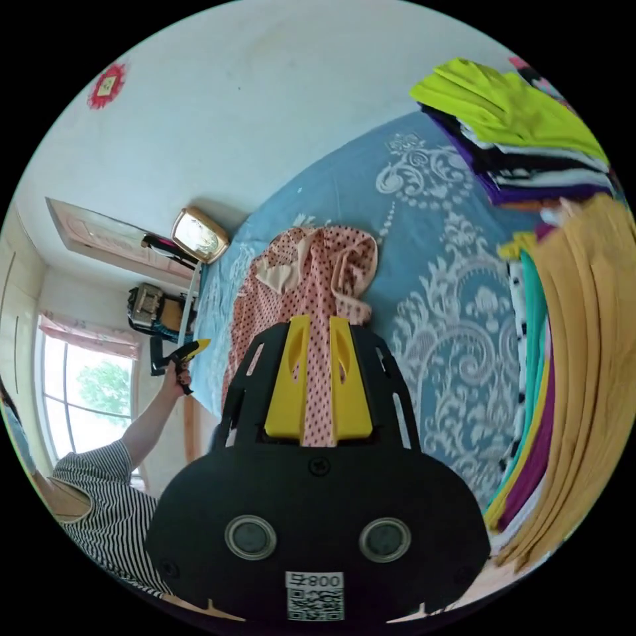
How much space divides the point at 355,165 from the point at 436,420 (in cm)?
73.6

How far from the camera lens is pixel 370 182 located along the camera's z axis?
0.437 metres

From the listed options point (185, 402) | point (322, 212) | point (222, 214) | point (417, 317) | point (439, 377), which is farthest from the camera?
point (185, 402)

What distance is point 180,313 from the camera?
256.3 centimetres

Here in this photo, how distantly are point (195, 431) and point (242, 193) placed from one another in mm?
4192

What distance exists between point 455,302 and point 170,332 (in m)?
3.427

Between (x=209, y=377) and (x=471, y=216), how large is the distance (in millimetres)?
1175

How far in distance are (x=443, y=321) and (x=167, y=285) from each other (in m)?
3.098

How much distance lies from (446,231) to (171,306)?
343.8 cm

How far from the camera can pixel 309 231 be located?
0.559 meters

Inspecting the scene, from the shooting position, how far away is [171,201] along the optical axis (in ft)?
2.693

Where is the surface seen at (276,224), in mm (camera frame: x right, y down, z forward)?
(-191, -426, 733)

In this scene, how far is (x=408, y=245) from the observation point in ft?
1.105

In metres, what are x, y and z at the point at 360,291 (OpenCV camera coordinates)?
(0.084, -0.066, 0.386)

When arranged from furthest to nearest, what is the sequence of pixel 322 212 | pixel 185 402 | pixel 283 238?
pixel 185 402 → pixel 283 238 → pixel 322 212

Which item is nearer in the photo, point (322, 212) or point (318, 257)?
point (318, 257)

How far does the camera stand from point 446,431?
0.215m

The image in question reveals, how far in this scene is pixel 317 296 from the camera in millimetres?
433

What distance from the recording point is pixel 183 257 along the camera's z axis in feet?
4.376

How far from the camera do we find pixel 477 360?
217 mm

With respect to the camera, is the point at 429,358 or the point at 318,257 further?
the point at 318,257

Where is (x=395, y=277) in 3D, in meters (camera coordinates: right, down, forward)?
(0.149, -0.088, 0.344)
